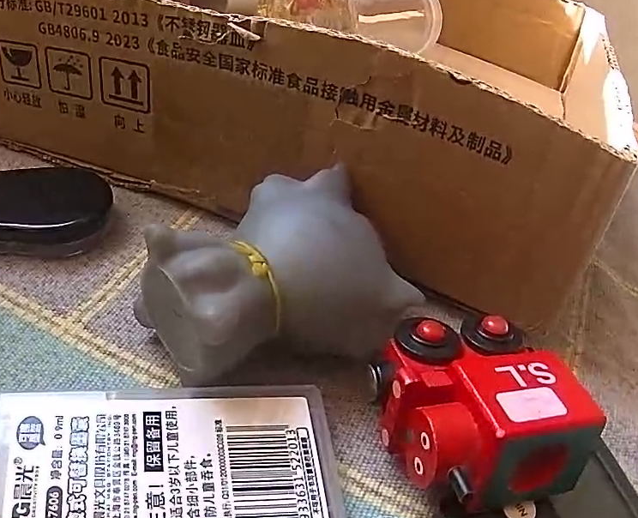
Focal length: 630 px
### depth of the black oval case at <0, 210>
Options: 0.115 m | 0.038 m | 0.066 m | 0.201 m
0.201 m

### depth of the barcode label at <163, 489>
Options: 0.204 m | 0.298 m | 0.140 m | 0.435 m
0.140 m

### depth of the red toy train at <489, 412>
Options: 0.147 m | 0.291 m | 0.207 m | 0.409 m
0.147 m

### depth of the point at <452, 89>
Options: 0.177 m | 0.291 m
0.177 m

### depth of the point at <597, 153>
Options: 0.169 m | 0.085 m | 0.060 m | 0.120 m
0.169 m

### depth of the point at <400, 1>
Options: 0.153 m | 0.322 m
0.322 m

